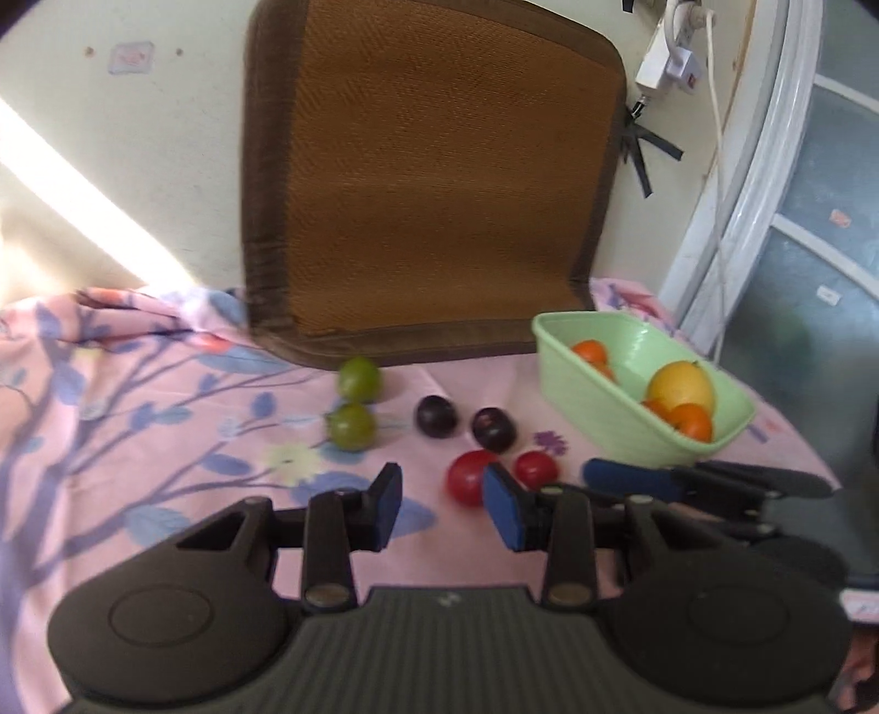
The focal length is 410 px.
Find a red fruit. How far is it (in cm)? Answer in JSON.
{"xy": [465, 472], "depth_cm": 19.9}
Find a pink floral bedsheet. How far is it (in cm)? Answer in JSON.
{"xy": [144, 415], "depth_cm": 19.4}
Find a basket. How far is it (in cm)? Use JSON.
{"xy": [605, 410], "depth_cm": 26.0}
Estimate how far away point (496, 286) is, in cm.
41.9
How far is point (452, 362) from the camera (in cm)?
33.4
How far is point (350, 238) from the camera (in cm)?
32.5
